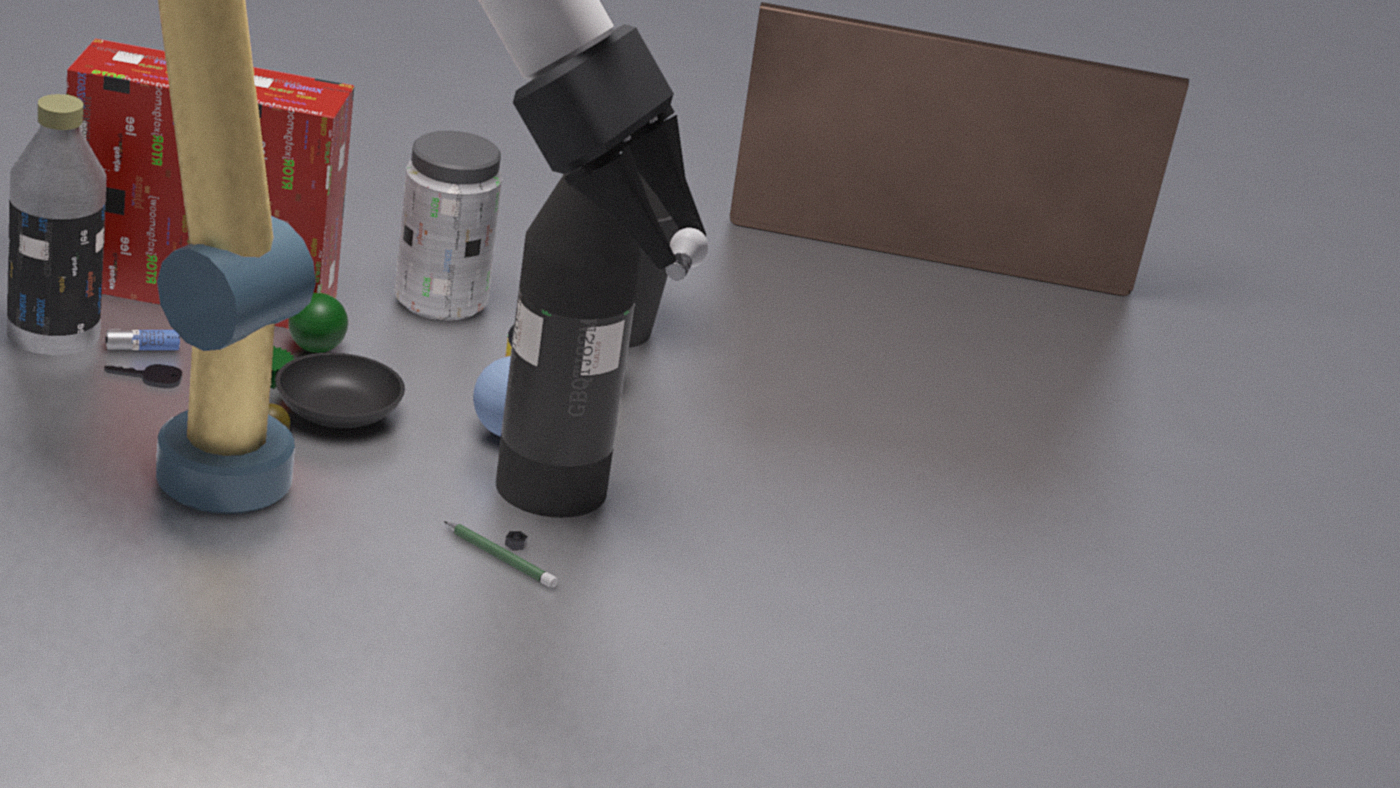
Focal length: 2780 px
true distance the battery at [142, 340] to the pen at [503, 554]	1.1 ft
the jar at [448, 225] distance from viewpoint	6.6 ft
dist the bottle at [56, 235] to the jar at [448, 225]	0.9 ft
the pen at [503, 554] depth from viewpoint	5.9 ft
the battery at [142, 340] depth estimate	6.4 ft
